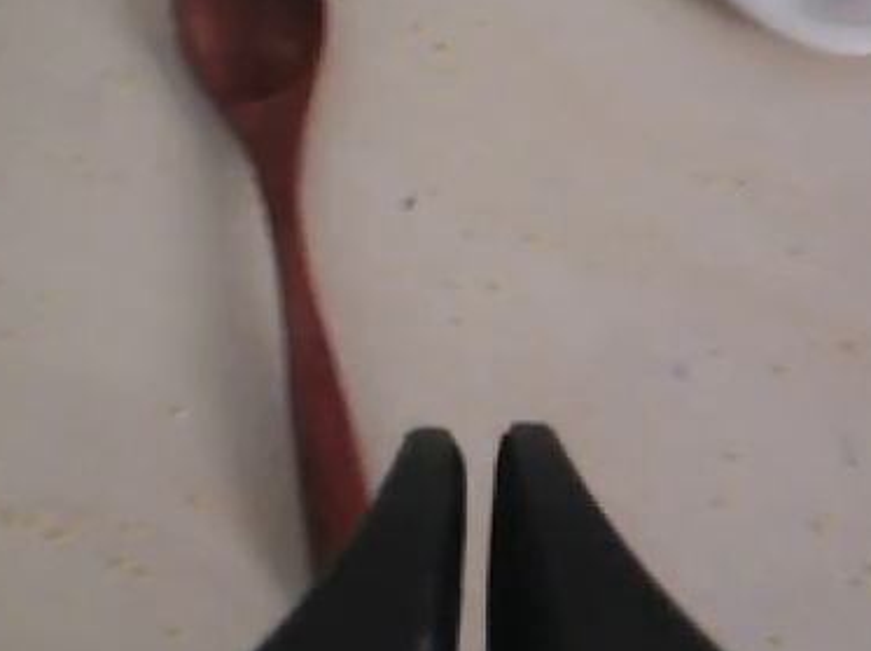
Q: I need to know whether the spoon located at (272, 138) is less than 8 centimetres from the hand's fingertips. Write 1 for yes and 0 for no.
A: 0
